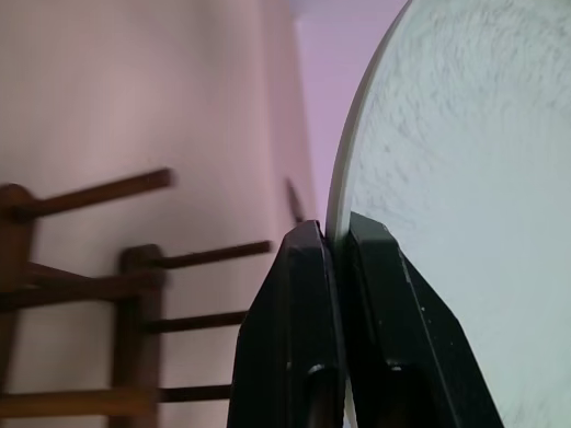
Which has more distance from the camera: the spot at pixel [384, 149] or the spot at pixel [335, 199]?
the spot at pixel [384, 149]

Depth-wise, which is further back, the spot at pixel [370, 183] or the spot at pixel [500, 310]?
the spot at pixel [500, 310]

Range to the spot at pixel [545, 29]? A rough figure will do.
15 centimeters

